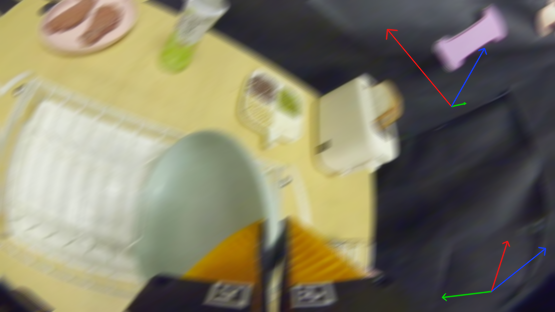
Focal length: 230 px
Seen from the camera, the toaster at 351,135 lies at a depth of 472 mm.
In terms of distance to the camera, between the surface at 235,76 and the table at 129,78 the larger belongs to the surface at 235,76.
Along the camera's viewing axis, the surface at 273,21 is 508 mm out.
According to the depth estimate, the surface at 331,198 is 561 mm from the camera.
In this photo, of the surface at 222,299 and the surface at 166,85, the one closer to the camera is the surface at 222,299.
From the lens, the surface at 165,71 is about 377 mm away.
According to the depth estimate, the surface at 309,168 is 550 mm from the camera.
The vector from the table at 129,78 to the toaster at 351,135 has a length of 466 mm.
